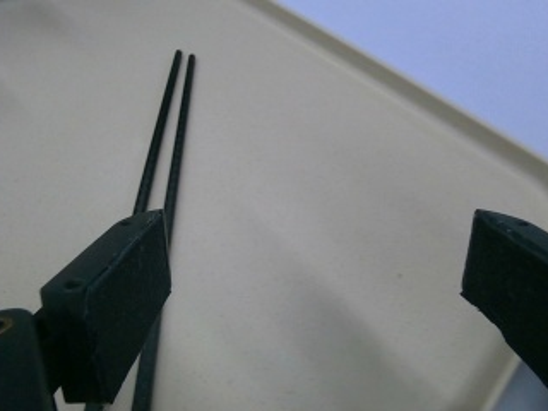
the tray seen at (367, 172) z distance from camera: 19.1 centimeters
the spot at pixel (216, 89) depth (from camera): 22.6 centimeters
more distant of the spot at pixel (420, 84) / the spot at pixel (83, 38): the spot at pixel (83, 38)
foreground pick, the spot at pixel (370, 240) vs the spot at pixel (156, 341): the spot at pixel (156, 341)
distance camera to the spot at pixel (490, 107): 22.3 centimeters
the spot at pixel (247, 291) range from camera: 15.6 centimeters
